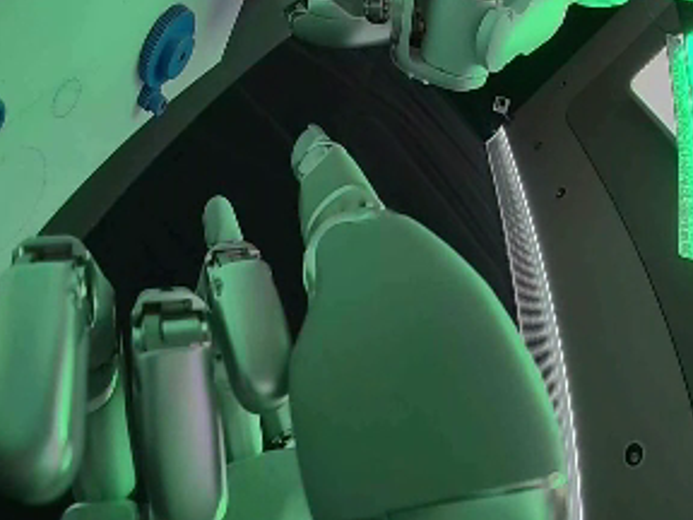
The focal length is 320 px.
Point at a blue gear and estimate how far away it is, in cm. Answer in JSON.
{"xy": [167, 46], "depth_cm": 21.6}
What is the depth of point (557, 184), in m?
1.809
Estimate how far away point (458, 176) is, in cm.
196.6
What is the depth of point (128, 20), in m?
0.169
